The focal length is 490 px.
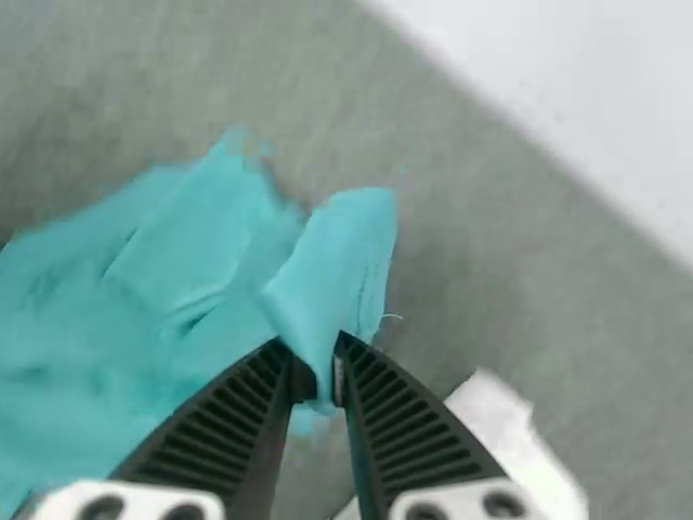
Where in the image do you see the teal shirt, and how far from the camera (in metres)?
[164,282], 0.307 metres

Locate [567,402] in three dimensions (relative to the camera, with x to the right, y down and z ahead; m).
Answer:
(0.173, 0.116, 0.403)

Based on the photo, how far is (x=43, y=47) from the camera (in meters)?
0.306

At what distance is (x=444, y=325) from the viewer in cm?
37.4

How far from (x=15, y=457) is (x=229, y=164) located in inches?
8.36

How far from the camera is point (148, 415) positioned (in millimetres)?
293

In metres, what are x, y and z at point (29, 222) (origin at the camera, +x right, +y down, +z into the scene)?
(-0.191, -0.022, 0.286)

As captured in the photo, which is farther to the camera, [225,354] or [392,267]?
[392,267]

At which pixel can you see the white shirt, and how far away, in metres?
(498, 416), 0.342 metres

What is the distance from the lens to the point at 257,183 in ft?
1.117

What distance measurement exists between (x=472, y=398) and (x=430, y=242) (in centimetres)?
12.0

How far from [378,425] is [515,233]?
1.144 feet

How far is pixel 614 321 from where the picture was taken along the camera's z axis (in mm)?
437

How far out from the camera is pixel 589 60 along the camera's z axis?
38.6 cm

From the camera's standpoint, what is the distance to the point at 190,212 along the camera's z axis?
1.051 ft

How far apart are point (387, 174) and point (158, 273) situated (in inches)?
7.11

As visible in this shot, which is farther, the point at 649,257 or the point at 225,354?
the point at 649,257

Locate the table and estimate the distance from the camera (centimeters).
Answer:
(487, 249), 40.1 centimeters

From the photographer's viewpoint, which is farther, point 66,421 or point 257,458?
point 66,421

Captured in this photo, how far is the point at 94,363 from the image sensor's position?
28.6 cm
